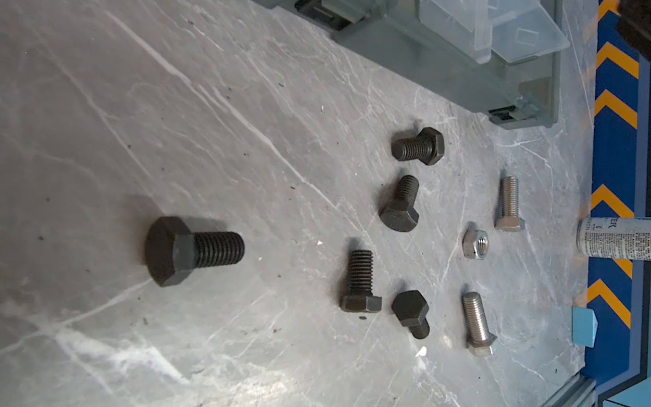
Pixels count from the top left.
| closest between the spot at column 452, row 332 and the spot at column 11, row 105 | The spot at column 11, row 105 |
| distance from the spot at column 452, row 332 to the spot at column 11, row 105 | 11.3 inches |
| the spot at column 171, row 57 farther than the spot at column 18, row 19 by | 1.0 inches |
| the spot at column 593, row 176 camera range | 23.6 inches |
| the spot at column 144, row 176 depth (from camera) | 5.8 inches |
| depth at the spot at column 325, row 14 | 6.8 inches |
